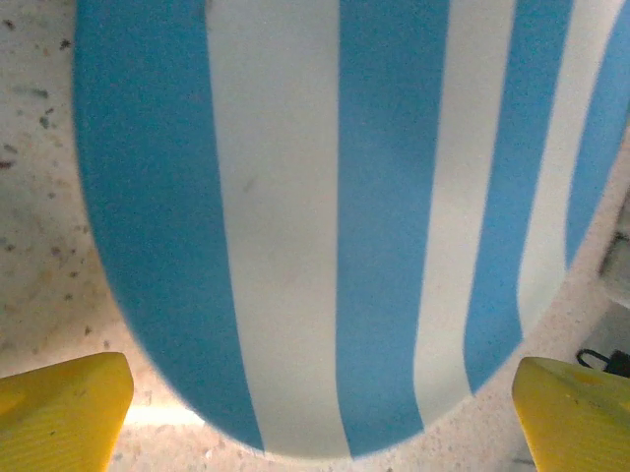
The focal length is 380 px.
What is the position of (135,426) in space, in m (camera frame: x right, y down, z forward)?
(-0.055, 0.059, 0.117)

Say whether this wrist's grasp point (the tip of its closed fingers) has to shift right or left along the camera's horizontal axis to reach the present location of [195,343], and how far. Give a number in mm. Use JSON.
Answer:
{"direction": "left", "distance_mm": 28}

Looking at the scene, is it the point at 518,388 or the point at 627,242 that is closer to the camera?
the point at 518,388

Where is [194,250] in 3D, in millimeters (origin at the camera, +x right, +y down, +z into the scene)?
(-26, 3, 83)

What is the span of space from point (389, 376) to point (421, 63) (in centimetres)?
9.9

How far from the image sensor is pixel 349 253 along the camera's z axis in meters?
0.107

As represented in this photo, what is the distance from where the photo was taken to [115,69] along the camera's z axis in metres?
0.067

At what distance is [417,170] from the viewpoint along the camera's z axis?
4.41 inches

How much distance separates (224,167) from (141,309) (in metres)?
0.034

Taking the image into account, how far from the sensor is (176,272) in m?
0.081

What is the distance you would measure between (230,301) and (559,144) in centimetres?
13.8

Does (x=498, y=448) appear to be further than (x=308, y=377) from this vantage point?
Yes

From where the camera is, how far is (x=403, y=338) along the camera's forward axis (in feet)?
0.424

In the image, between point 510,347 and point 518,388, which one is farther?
point 510,347

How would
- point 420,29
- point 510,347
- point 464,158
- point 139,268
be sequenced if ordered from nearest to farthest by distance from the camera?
1. point 139,268
2. point 420,29
3. point 464,158
4. point 510,347

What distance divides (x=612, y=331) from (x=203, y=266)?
1.498 feet

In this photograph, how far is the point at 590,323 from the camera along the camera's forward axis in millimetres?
335

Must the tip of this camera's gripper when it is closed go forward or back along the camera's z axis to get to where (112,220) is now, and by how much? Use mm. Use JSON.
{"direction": "back", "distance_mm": 21}

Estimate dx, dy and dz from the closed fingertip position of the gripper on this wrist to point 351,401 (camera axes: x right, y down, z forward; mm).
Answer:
(11, 19, 29)

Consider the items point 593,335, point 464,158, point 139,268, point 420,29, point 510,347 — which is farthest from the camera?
point 593,335

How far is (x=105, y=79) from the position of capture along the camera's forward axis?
0.218 ft

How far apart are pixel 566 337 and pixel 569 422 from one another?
29.2 cm

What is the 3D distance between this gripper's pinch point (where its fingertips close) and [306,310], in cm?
1.8

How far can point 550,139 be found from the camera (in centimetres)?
14.4

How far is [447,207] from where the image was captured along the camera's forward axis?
0.123 m

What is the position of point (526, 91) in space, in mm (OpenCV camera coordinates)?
(71, -49, 128)

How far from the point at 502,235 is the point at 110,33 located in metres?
0.137
